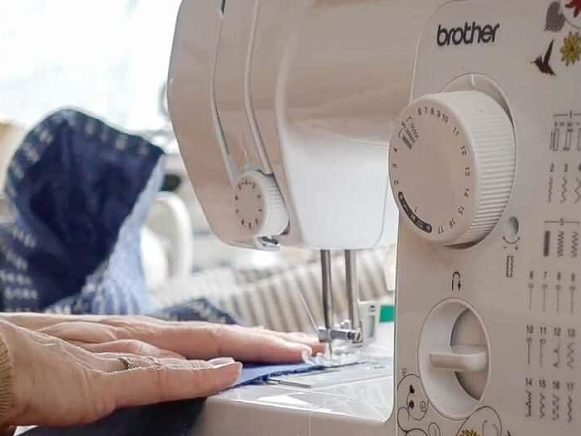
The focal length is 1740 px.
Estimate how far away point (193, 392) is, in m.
0.69
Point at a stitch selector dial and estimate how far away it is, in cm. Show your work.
Position in the image: (453, 165)
Edges: (448, 245), (458, 91)
Size in the image = √((458 − 448)² + (245 − 91)²) = 154 px
Real size ≈ 5.2 cm
Depth = focal length × real size / size in the image = 1740 × 5.2 / 154 = 58.8 cm
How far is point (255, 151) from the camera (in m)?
0.73
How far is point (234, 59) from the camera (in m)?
0.73
